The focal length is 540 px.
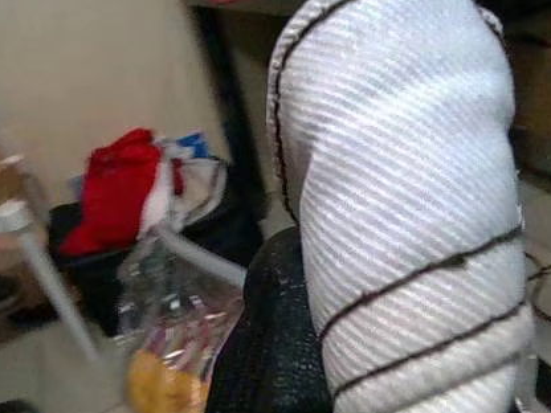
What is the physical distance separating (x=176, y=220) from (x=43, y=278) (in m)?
0.297

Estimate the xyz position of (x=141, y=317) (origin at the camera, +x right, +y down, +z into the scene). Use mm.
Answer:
(-257, 214, 1048)

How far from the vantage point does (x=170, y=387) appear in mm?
945

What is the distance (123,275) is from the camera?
100.2 cm

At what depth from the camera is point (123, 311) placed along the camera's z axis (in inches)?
41.76

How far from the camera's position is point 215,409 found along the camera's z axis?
0.217ft

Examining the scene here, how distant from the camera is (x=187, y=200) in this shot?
4.208ft

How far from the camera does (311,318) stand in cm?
6.3

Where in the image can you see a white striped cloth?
(399, 236)

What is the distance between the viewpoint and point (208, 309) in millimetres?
1004

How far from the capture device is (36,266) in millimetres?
1107

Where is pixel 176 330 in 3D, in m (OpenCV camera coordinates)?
(-0.182, 0.231, 1.009)
